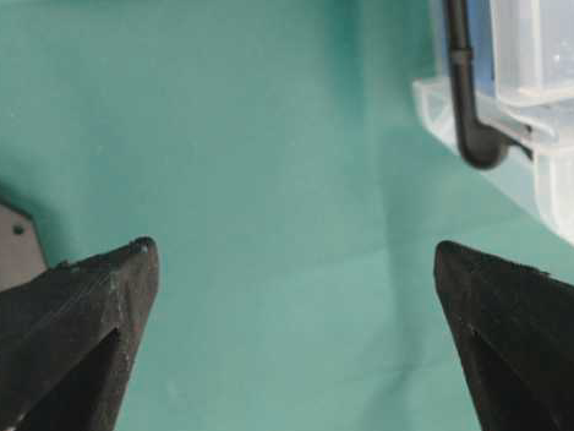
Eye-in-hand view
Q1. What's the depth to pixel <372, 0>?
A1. Approx. 37.5 cm

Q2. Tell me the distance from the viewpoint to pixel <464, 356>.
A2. Approx. 14.7 cm

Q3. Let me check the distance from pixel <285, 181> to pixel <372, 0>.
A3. Approx. 9.8 cm

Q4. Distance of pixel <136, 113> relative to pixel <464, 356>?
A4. Approx. 26.3 cm

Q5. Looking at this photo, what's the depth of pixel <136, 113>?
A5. Approx. 37.6 cm

